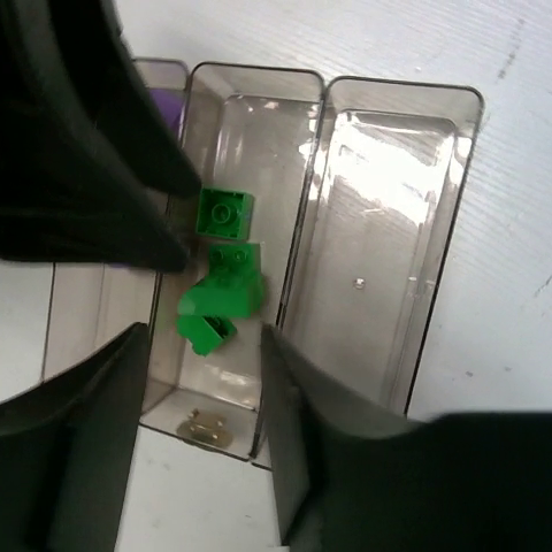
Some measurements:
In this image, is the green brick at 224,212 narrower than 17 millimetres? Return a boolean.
False

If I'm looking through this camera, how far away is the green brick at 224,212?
307 millimetres

